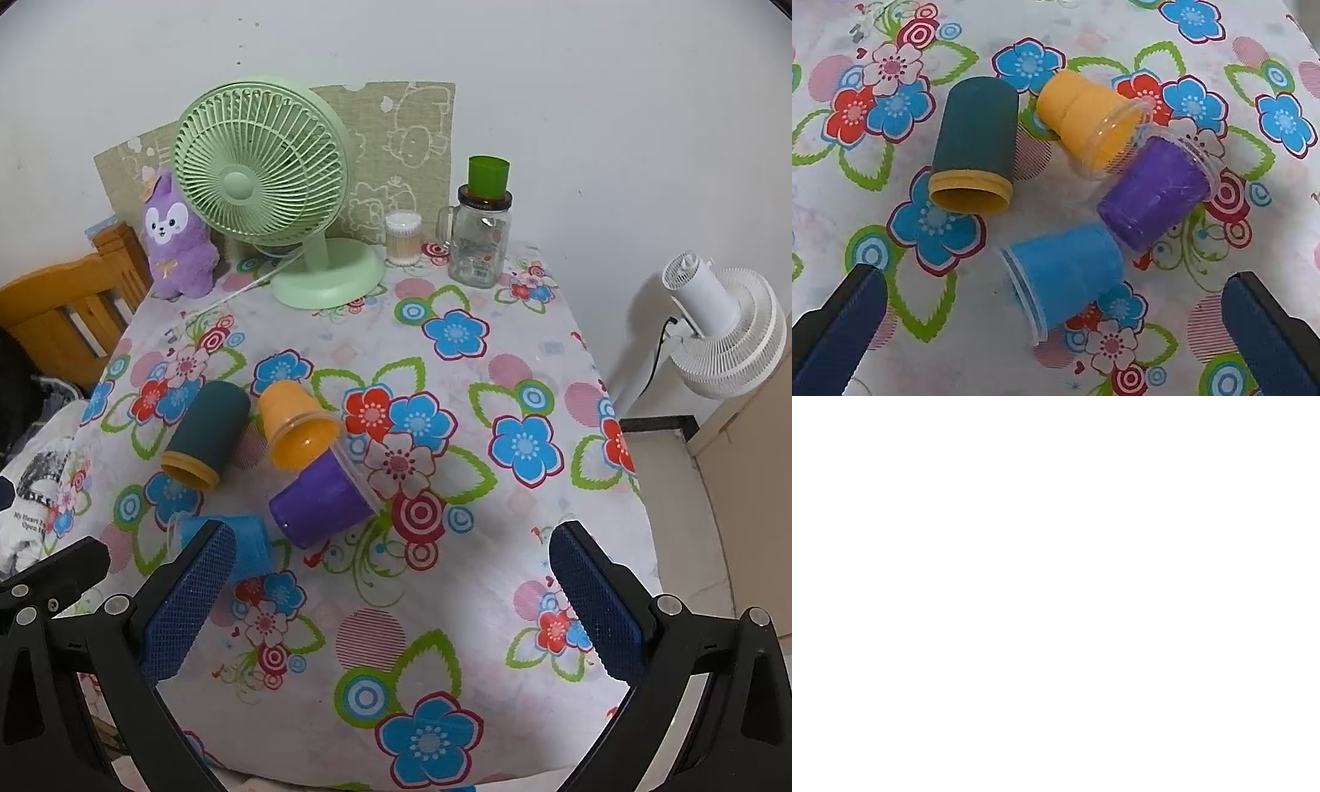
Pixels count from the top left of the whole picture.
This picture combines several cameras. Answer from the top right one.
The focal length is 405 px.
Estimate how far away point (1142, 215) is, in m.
0.285
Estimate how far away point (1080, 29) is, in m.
0.441
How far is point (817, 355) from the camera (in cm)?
7.2
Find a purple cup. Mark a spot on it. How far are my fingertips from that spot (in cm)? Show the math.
Where the fingertips would meet: pixel (1050, 257), depth: about 13.1 cm
Purple cup: pixel (1156, 196), depth: about 28.7 cm
Forward = object depth - fingertip depth = 28.7 - 13.1 = 15.6 cm
Right of the fingertips: about 7.7 cm
Down from the fingertips: about -0.2 cm
Distance = sqrt(forward^2 + right^2 + down^2) = sqrt(15.6^2 + 7.7^2 + (-0.2)^2) = 17.4 cm
